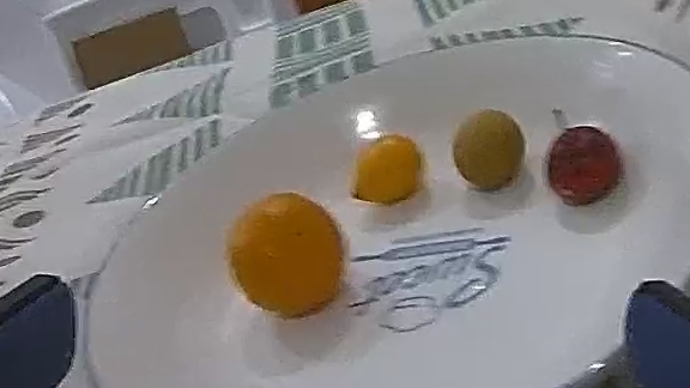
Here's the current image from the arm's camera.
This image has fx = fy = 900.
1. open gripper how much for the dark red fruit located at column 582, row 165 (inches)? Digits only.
0.9
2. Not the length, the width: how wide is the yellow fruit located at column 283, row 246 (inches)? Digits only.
1.6
